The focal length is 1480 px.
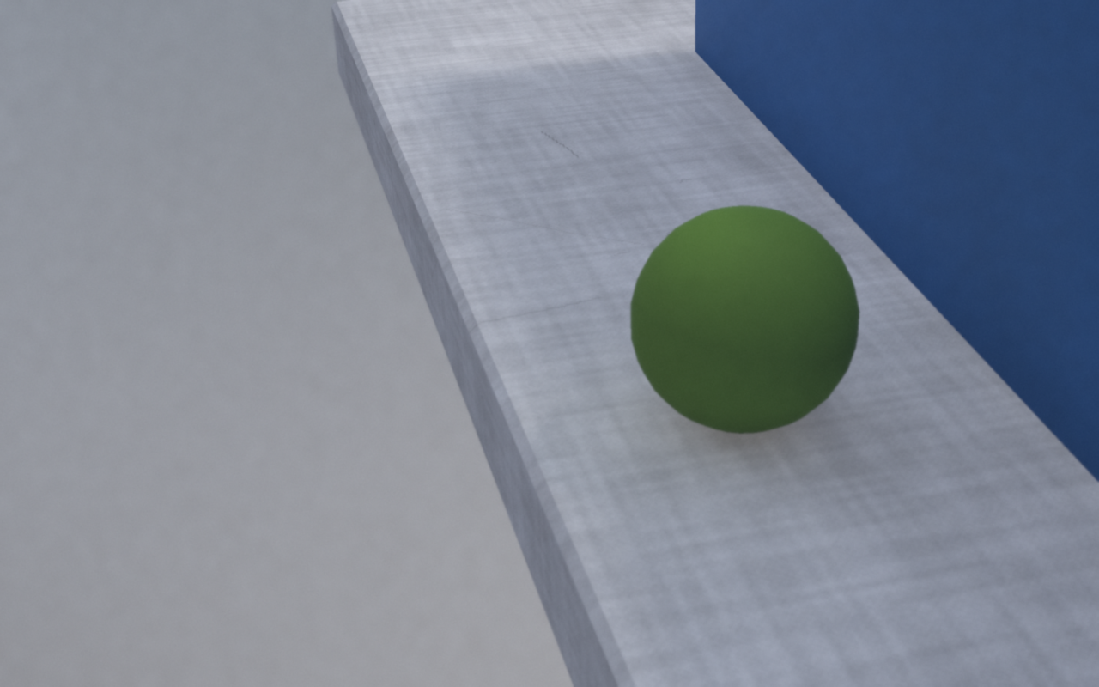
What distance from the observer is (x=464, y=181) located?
1.305ft

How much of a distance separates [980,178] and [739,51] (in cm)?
15.6

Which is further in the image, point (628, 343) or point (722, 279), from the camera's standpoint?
point (628, 343)

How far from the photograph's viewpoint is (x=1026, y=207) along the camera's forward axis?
0.279 metres

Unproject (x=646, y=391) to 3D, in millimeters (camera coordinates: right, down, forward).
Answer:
(20, 10, 299)

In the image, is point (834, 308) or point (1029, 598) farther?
point (834, 308)

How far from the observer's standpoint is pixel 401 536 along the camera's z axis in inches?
72.21

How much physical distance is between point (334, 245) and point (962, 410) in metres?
2.347

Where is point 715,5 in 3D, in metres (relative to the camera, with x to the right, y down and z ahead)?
(0.051, -0.104, 0.457)

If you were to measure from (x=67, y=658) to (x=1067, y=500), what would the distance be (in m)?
1.566

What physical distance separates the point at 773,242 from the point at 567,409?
57 millimetres

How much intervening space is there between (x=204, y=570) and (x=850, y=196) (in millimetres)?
1535

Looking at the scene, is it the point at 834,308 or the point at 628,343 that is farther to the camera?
the point at 628,343

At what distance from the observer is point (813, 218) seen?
0.369 metres

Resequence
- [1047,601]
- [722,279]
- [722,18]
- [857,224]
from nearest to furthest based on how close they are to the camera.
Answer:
[1047,601] < [722,279] < [857,224] < [722,18]

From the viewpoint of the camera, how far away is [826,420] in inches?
11.32

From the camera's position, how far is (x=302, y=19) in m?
3.776

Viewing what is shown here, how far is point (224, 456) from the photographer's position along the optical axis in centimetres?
200.7

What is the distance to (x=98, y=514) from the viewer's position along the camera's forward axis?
6.227ft

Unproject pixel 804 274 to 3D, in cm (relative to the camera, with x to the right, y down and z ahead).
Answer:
(4.5, -1.2, 26.1)

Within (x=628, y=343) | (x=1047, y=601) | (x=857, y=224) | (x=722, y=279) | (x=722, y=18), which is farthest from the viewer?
(x=722, y=18)

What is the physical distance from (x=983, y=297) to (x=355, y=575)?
1528mm

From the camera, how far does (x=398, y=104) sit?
1.485 ft
